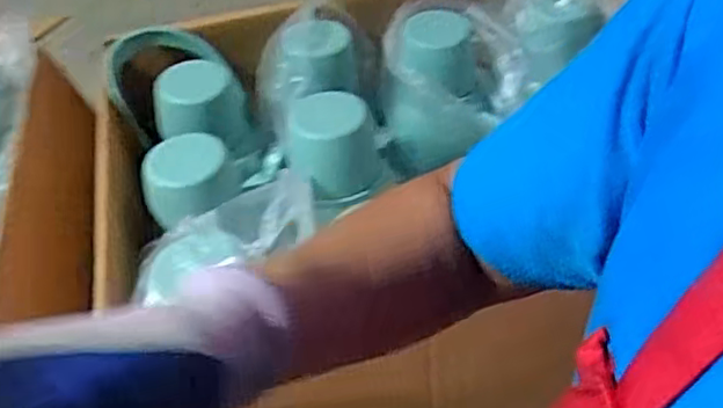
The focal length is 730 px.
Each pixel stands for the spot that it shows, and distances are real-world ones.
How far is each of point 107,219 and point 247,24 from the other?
1.021ft

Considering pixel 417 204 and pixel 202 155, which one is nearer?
pixel 417 204

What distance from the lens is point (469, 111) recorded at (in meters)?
0.955

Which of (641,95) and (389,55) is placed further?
(389,55)

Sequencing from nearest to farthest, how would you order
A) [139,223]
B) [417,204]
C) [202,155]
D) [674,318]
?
[674,318] → [417,204] → [202,155] → [139,223]

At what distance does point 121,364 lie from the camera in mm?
215

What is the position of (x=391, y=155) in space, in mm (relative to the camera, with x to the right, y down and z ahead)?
(39, -64, 961)

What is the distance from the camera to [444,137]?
96.0 centimetres

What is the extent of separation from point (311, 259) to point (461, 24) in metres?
0.721

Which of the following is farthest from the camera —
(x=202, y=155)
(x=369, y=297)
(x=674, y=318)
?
(x=202, y=155)

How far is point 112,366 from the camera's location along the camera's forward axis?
0.701ft

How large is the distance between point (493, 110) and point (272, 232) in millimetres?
386

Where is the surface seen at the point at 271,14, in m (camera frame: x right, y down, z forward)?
(-0.118, -0.248, 0.953)

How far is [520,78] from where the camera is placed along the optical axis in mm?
946

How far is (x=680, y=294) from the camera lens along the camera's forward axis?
256mm

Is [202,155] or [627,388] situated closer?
[627,388]

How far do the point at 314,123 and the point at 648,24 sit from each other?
54.2 cm

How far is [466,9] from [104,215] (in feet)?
1.778

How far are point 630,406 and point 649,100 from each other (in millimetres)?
117

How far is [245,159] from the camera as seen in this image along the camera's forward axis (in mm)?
917

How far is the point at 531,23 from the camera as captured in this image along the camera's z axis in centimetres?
94.2

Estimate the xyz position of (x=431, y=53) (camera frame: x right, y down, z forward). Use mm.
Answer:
(87, -186, 904)

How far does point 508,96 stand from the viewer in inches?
37.77
